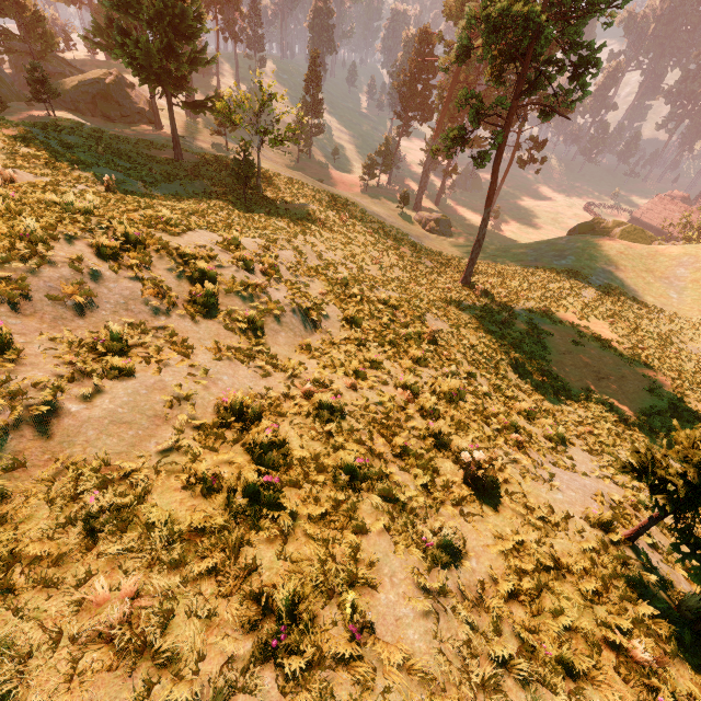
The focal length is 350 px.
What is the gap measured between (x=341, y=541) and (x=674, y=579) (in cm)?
538

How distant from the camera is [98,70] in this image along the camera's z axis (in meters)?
37.2

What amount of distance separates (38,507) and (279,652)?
2854mm

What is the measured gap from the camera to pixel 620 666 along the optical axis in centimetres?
389

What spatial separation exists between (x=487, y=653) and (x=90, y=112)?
179 ft

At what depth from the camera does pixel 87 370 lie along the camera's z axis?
508cm

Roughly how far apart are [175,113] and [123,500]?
2415 inches

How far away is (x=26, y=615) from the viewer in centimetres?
292

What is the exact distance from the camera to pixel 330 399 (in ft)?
21.2

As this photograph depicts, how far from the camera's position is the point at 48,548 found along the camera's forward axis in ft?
11.0

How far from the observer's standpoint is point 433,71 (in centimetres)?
5938

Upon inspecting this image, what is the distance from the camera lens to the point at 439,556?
174 inches

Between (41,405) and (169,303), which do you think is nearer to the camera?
(41,405)

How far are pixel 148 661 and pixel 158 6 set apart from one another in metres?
31.5

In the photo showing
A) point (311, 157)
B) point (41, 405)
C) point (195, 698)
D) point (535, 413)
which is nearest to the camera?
point (195, 698)

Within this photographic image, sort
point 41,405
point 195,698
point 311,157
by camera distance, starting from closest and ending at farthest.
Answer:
point 195,698, point 41,405, point 311,157

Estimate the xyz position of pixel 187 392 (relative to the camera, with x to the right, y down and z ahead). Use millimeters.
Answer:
(-2569, 666, 5535)

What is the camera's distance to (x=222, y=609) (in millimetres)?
3385

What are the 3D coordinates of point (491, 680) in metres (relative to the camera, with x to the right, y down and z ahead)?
(1.34, 3.14, 3.33)

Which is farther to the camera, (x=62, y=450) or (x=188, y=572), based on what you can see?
(x=62, y=450)

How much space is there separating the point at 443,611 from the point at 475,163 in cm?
2317

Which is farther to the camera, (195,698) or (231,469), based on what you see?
(231,469)

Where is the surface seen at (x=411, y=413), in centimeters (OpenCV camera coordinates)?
(135, 140, 777)
